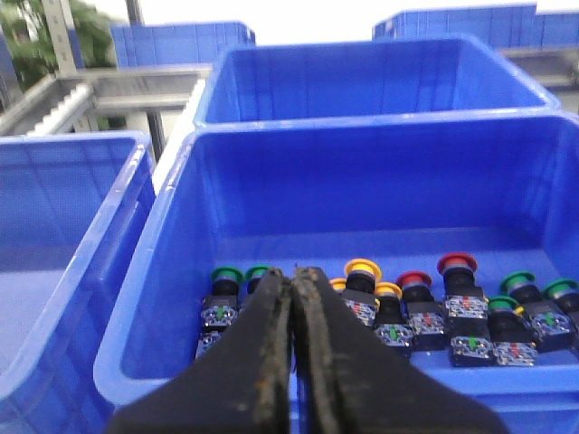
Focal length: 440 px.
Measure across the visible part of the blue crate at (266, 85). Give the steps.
Real size: about 42.9 cm
Opposite edges: (205, 88), (523, 72)
Size in the image = sqrt((523 - 205)^2 + (88 - 72)^2) = 318 px
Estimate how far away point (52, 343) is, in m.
0.284
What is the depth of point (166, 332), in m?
0.350
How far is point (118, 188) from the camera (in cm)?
41.1
